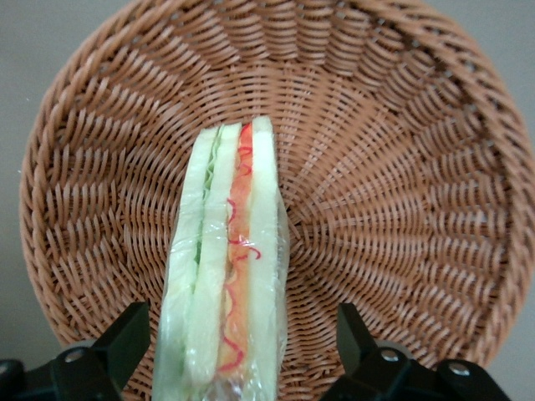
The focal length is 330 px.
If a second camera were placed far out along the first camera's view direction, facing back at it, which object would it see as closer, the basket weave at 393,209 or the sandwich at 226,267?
the basket weave
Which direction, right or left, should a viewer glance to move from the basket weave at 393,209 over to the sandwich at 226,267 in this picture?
left
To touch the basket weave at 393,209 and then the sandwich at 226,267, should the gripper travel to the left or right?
left
